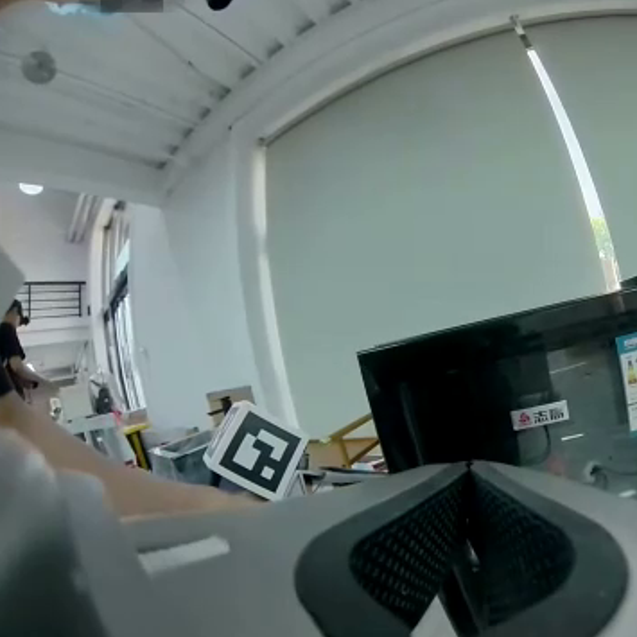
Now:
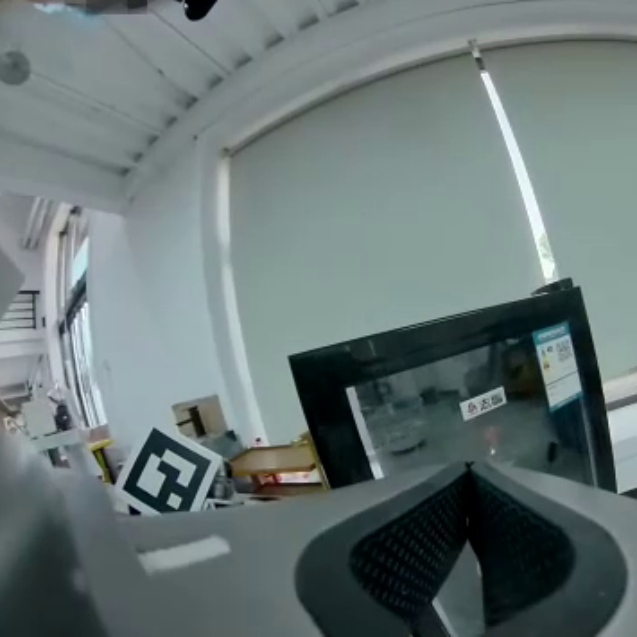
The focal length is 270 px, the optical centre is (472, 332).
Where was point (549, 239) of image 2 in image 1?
[609, 227]
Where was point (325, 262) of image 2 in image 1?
[363, 253]
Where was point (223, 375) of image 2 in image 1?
[257, 366]
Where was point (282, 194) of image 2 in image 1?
[319, 183]
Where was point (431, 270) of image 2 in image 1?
[477, 260]
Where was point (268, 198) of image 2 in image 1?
[304, 187]
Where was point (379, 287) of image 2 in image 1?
[420, 279]
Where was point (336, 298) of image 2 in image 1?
[374, 290]
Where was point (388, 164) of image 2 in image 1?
[430, 148]
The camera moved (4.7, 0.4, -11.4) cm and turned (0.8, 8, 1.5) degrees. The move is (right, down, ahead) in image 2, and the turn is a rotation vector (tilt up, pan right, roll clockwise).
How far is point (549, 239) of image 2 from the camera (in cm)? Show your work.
In image 1: (609, 227)
Lens distortion: too large to triangulate
Estimated depth ~ 125.0 cm
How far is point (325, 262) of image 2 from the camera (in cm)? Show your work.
In image 1: (363, 253)
Lens distortion: too large to triangulate
Estimated depth ~ 132.1 cm
